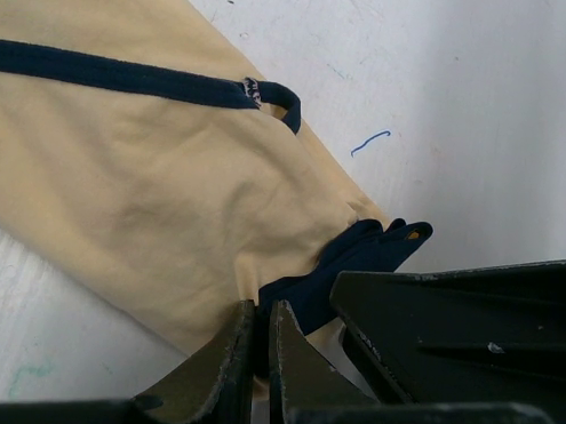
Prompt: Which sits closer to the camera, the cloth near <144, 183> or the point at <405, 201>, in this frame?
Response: Pretty sure it's the cloth near <144, 183>.

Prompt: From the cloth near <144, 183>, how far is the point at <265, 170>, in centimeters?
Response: It's about 4.1 centimeters.

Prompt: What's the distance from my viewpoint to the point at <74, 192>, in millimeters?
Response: It's about 136 millimeters away.

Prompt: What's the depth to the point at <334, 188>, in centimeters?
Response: It's roughly 16.7 centimeters from the lens.

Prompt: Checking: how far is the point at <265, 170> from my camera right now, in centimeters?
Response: Close to 15.7 centimeters.

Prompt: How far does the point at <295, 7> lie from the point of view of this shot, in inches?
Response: 7.3 inches, roughly.

